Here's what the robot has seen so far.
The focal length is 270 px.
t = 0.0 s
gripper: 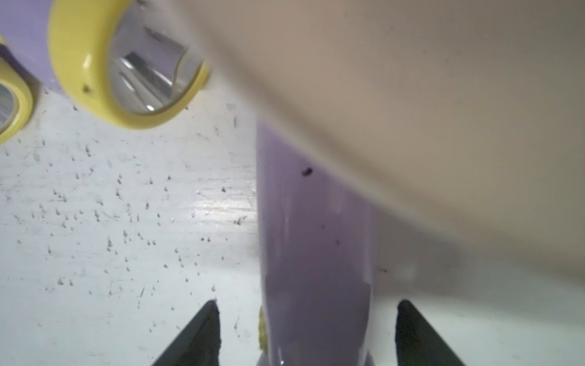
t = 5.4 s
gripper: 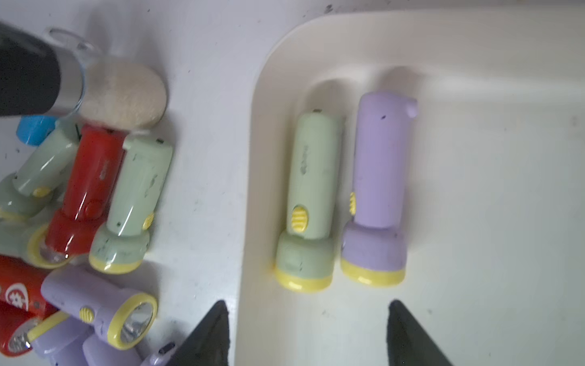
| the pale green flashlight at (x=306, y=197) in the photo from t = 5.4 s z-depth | 19.3 cm |
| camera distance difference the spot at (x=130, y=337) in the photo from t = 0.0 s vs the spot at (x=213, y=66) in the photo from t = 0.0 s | 6.0 cm |
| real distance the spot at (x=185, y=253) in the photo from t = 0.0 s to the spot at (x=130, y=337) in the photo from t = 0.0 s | 6.6 cm |
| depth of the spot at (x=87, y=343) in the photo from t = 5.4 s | 29.9 cm |
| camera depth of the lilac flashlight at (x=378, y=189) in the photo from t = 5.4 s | 17.7 cm |
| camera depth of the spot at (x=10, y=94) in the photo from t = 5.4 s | 17.0 cm |
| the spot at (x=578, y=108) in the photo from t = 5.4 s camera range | 16.5 cm |
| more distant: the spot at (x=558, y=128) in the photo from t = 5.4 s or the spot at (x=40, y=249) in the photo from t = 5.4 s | the spot at (x=40, y=249) in the photo from t = 5.4 s |
